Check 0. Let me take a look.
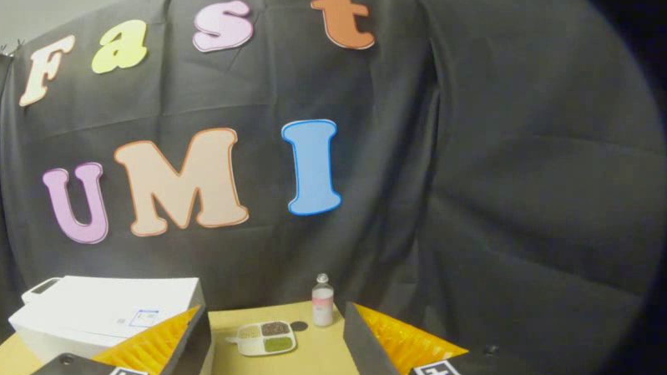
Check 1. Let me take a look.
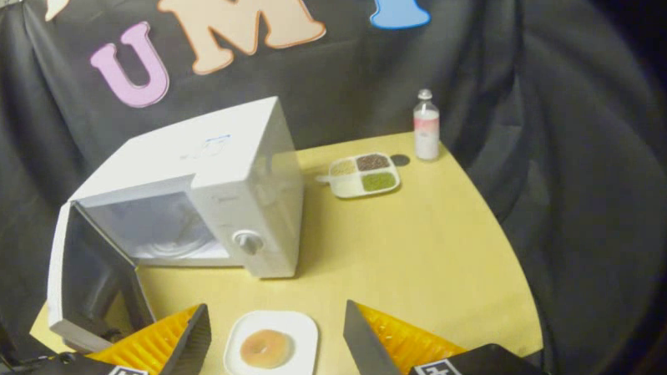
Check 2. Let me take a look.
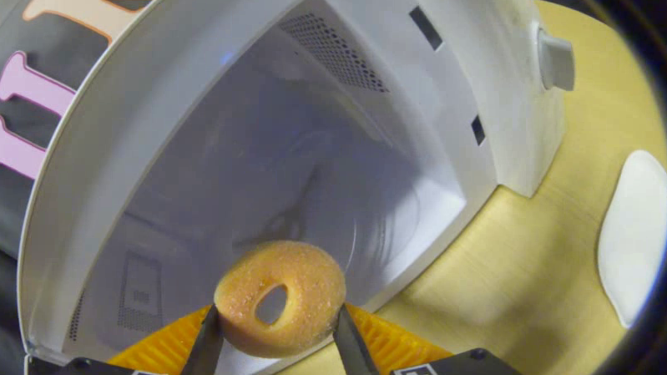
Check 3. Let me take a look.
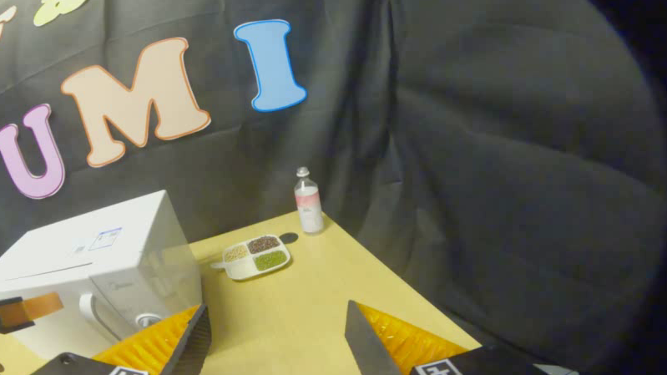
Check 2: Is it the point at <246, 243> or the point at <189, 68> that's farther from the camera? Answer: The point at <246, 243>.
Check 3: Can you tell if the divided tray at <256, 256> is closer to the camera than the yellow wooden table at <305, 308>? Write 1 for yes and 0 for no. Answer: 0
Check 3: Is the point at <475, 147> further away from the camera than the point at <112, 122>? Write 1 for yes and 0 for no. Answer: 1
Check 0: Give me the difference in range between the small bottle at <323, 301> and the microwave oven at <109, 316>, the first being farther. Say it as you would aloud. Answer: Thirty-eight centimetres.
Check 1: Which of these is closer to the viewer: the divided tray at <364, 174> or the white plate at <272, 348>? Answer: The white plate.
